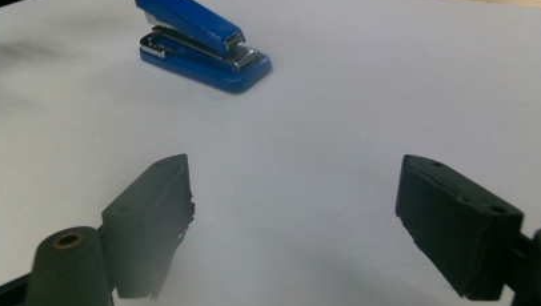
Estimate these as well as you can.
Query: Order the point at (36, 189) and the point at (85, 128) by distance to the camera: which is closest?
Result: the point at (36, 189)
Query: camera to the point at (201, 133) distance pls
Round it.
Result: roughly 20 centimetres
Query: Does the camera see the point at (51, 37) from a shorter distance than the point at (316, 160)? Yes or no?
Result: no
